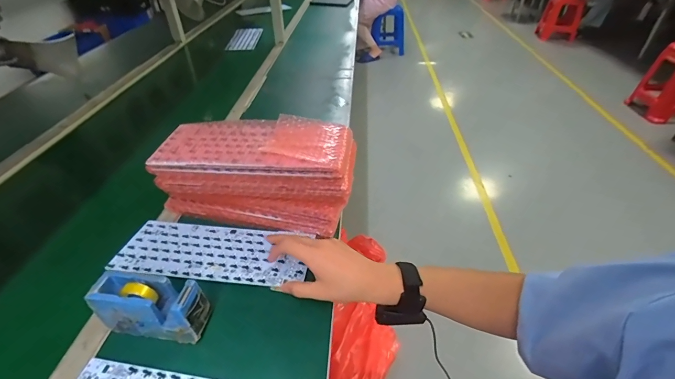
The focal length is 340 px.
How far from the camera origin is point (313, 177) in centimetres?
52.0

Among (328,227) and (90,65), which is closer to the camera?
(328,227)

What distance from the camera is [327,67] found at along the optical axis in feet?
4.103

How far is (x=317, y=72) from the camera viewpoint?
1243 millimetres

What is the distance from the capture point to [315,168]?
51.4 centimetres

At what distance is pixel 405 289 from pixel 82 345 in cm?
43.2

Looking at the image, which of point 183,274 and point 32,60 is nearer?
point 183,274

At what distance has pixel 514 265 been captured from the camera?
142.1 cm

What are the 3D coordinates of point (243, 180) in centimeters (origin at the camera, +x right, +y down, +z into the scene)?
(-14.8, -1.4, 53.8)

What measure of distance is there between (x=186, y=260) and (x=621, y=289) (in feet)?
1.766

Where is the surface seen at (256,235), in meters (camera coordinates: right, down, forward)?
(-0.141, 0.080, 0.592)

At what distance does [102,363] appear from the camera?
1.403ft

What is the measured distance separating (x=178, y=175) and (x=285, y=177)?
18.1cm

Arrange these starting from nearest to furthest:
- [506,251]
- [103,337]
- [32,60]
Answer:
[103,337] < [32,60] < [506,251]

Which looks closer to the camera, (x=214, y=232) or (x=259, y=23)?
(x=214, y=232)

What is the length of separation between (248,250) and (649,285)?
19.29 inches

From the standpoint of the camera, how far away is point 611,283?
0.273 meters

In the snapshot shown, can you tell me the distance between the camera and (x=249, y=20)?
1787 mm

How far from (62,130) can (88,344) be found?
70.4cm

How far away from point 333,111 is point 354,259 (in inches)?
22.17

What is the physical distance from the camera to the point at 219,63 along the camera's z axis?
188.8 centimetres

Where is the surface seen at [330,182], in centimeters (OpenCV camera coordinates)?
(-1.1, -1.1, 52.2)

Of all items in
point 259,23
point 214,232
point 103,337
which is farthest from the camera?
point 259,23
